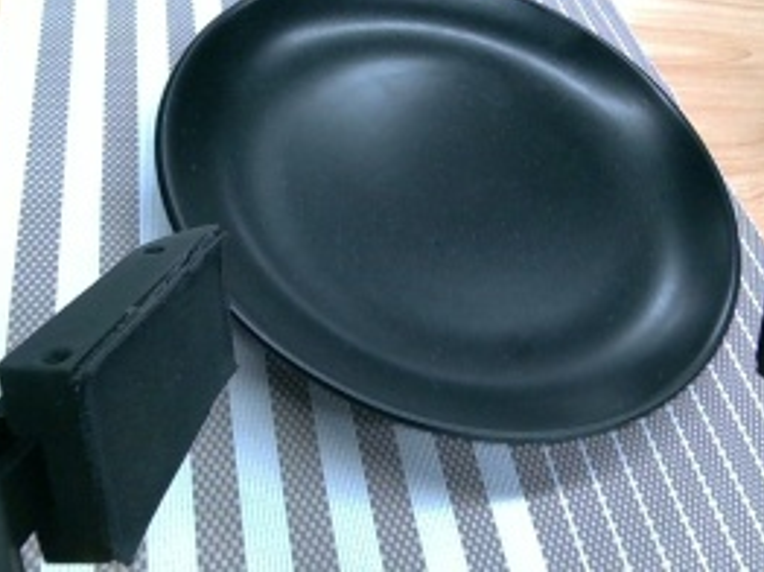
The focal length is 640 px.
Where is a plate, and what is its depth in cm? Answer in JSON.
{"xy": [450, 170], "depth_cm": 25.0}
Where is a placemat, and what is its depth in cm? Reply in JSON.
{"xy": [319, 488], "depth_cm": 17.3}
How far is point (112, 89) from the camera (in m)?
0.23
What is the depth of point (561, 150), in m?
0.27
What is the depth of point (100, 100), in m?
0.23
